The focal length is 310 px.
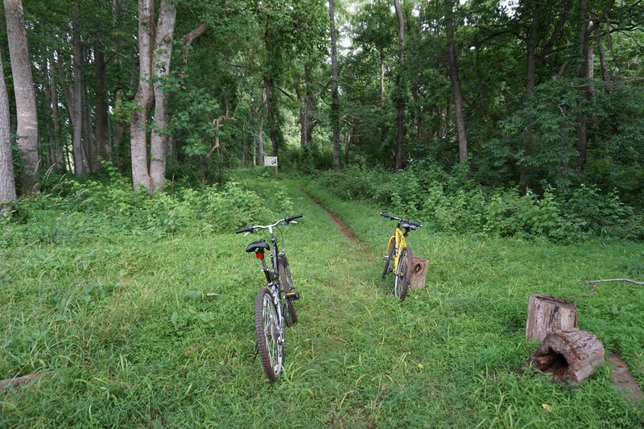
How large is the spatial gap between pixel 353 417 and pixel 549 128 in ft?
36.3

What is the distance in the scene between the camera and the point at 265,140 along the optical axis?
40500mm

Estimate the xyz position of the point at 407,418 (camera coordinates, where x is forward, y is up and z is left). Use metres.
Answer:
(2.53, -1.69, -0.71)

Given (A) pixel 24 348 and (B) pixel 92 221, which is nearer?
(A) pixel 24 348

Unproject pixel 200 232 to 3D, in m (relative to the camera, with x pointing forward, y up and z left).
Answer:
(7.14, -0.41, 2.85)

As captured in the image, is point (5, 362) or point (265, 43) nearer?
point (5, 362)

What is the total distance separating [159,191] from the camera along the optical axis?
9.41m

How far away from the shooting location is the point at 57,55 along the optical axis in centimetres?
1612

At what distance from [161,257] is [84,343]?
250cm

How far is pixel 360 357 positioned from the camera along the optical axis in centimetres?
321

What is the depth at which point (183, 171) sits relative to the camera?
14359 millimetres

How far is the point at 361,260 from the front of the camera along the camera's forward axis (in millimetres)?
6539

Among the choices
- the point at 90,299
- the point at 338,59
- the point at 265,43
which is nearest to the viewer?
the point at 90,299

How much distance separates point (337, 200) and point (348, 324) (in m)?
10.2

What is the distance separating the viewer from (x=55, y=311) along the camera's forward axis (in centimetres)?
355

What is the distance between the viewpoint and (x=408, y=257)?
171 inches

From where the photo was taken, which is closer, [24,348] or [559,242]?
[24,348]

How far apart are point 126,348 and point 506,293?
4.81 metres

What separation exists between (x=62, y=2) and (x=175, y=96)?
19.2 ft

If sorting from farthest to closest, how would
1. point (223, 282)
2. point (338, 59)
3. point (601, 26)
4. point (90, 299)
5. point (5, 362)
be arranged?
point (338, 59), point (601, 26), point (223, 282), point (90, 299), point (5, 362)

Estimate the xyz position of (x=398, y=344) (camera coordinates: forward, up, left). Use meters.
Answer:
(3.50, -1.49, -0.87)

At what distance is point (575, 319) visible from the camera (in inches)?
123

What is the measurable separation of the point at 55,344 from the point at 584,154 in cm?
1520
